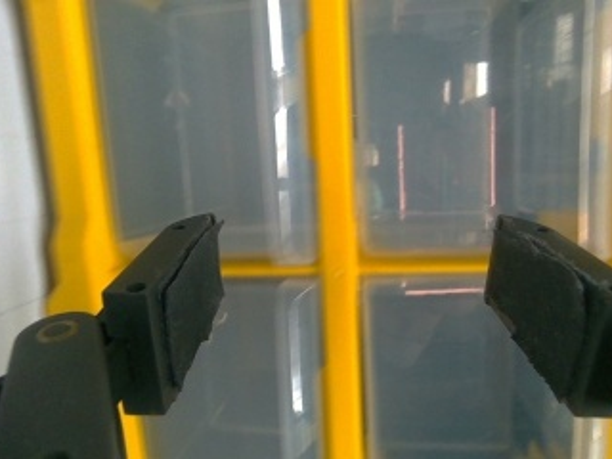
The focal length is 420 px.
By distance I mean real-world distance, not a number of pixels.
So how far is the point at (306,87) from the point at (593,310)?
10.8 centimeters
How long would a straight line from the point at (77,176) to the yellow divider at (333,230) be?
9.4 centimeters
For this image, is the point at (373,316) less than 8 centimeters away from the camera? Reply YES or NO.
NO
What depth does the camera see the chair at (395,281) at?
I can't spot any chair.
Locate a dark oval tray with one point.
There isn't a dark oval tray in this view.
